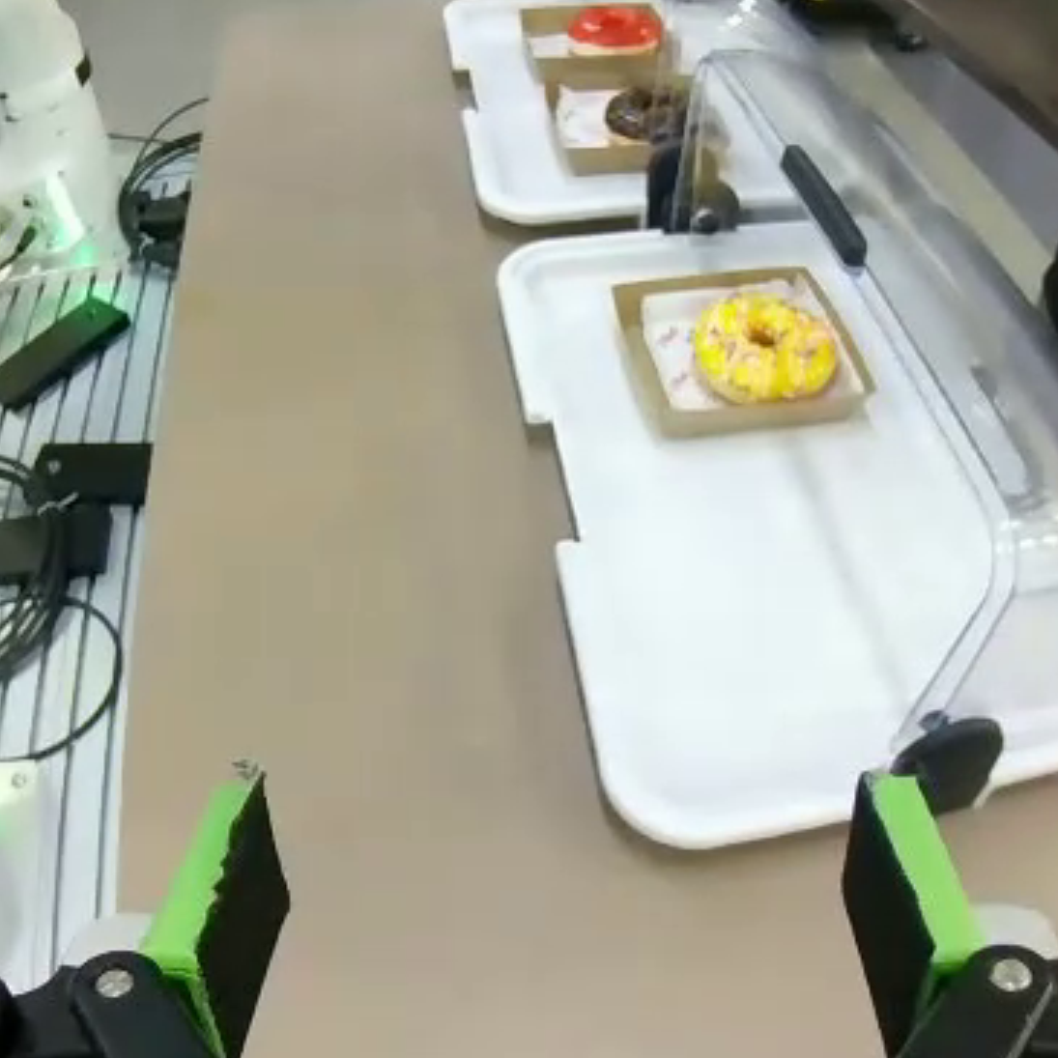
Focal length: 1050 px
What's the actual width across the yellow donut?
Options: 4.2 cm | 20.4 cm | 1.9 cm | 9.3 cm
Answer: 9.3 cm
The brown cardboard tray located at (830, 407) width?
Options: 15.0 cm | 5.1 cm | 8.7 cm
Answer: 15.0 cm
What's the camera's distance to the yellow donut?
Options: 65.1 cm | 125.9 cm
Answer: 65.1 cm
